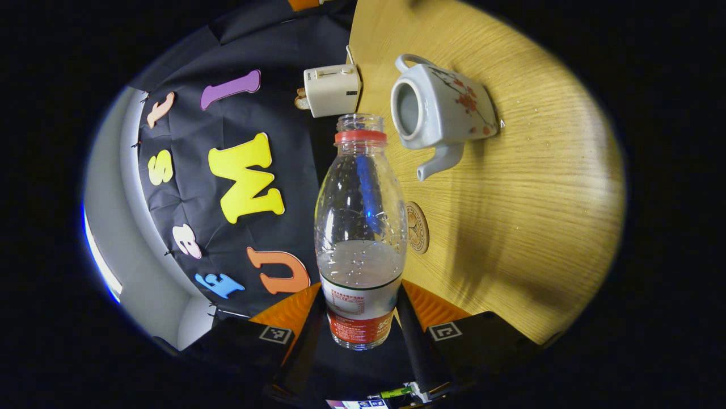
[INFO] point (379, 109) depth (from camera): 34.9 cm.
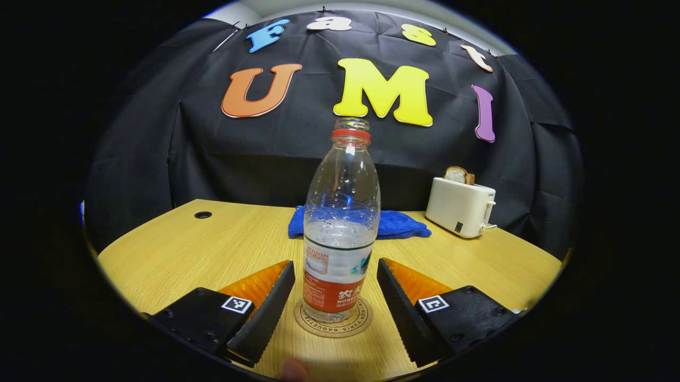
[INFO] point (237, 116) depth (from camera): 43.6 cm.
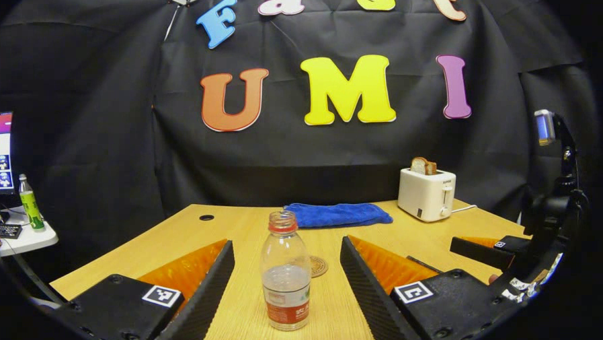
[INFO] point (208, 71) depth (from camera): 77.2 cm.
